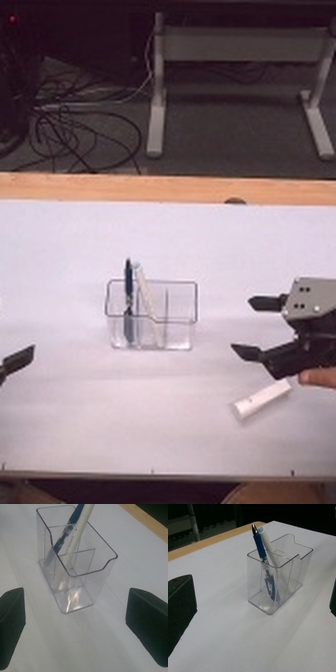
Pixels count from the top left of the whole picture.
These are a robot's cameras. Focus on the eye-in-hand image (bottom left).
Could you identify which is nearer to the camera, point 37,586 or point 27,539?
point 37,586

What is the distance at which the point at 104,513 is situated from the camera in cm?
47.3

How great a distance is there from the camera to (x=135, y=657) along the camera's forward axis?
23.0 centimetres

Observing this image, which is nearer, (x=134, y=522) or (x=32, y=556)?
(x=32, y=556)

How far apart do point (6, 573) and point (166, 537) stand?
43.8 centimetres

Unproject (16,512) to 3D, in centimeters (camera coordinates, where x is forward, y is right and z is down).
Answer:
(39.5, -17.4, -19.7)

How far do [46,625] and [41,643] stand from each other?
0.027m

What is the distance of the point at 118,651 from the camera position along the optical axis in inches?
9.02

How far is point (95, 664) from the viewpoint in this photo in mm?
210

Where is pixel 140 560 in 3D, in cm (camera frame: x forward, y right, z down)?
(36.7, 11.8, -5.9)

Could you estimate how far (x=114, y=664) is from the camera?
21.7cm

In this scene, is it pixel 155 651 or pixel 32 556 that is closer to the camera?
pixel 155 651

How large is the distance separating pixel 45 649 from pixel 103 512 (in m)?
0.418

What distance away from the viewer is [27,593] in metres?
0.252

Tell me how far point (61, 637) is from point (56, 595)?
62 millimetres

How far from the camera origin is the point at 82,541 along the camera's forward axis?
241mm

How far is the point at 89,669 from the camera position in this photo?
0.673 feet

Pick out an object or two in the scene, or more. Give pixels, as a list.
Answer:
- holder (75, 573)
